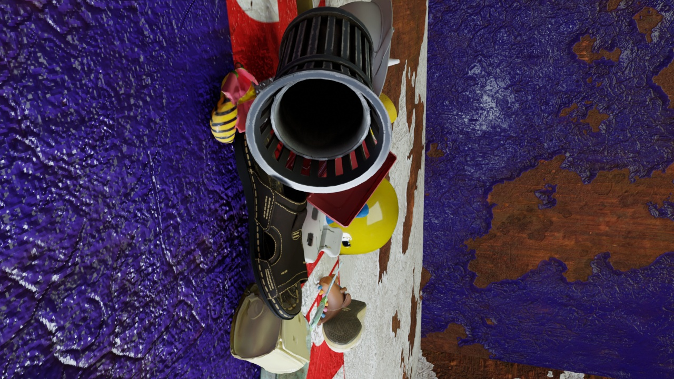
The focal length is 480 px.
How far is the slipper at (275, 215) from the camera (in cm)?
63.9
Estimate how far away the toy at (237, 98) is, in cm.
59.3
